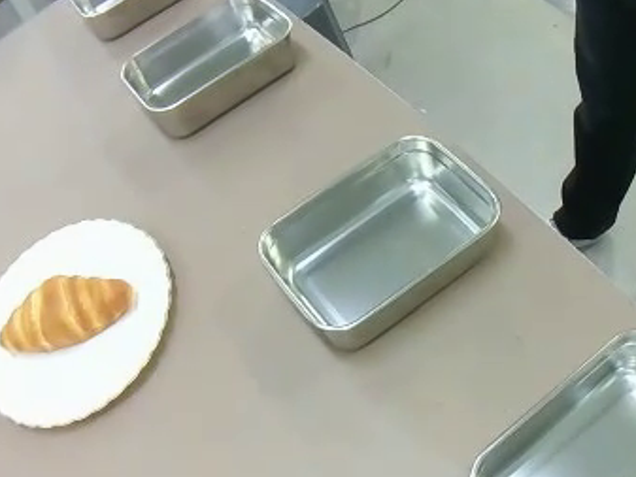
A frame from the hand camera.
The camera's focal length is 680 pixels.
As far as I can tell, the spot at x=604, y=129 is 1190 millimeters from the camera.
A string stretched from the spot at x=553, y=55 to the spot at x=87, y=387 would measure 1825 millimeters.
Looking through the camera, the spot at x=553, y=55 is about 1985 millimeters away.
